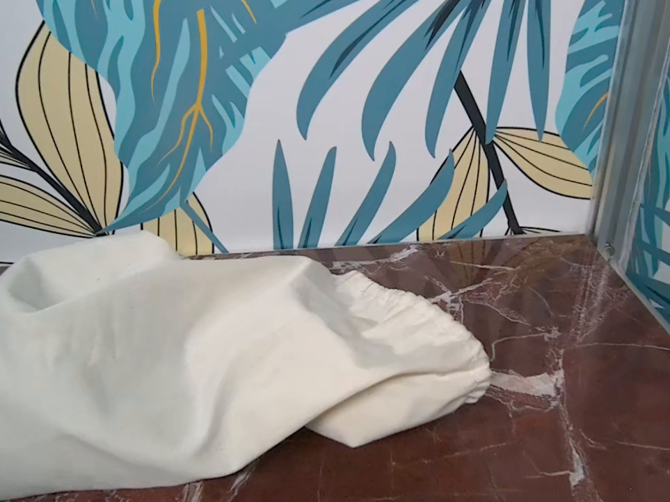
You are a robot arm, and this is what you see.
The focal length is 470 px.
point (543,471) depth - 246 mm
farther item, point (213,316) vs point (89,113) - point (89,113)
depth to point (23,284) - 275 mm
farther of point (513,243) and point (540,341) - point (513,243)
real distance point (23,284) to point (540,341) - 329 mm
point (389,136) camera depth - 476 mm
3D dist point (389,136) to point (89,113) - 286 mm
